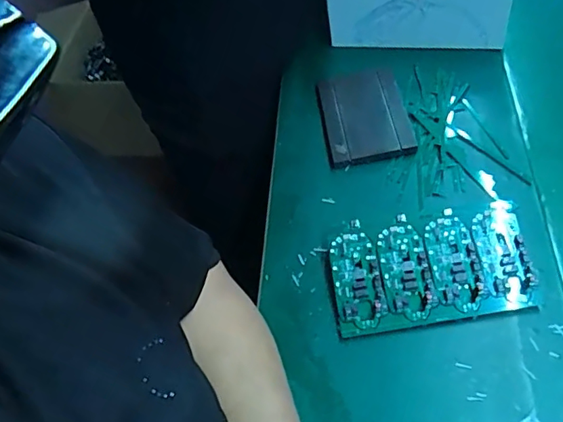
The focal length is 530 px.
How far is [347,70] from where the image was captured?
0.675 m

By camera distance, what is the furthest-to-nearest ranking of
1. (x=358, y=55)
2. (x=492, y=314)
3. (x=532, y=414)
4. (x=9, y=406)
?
(x=358, y=55)
(x=492, y=314)
(x=532, y=414)
(x=9, y=406)

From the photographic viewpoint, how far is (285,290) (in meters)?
0.518

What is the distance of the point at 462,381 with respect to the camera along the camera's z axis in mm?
436

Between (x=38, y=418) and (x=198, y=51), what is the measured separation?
1.540ft

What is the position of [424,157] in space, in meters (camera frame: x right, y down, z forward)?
(0.161, -0.060, 0.581)

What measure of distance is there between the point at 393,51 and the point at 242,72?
0.655 feet

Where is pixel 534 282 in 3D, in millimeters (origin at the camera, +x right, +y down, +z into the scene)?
(236, 66, 464)

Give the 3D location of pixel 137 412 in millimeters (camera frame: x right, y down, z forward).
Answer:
(-71, 101, 269)

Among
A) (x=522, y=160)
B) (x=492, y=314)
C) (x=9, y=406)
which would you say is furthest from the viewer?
(x=522, y=160)

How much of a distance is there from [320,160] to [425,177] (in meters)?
0.119

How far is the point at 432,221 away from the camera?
50.8 centimetres

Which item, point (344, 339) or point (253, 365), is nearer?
point (253, 365)

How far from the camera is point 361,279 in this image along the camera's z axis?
0.490 metres

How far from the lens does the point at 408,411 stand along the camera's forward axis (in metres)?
0.428

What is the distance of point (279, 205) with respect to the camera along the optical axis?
22.95 inches

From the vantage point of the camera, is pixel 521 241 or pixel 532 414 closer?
pixel 532 414

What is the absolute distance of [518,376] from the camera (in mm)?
432

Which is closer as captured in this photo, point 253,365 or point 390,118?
point 253,365

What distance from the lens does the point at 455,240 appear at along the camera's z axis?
495 mm

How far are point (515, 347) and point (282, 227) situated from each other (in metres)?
0.261

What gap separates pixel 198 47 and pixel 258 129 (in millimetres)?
120

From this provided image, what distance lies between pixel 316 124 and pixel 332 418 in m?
0.338
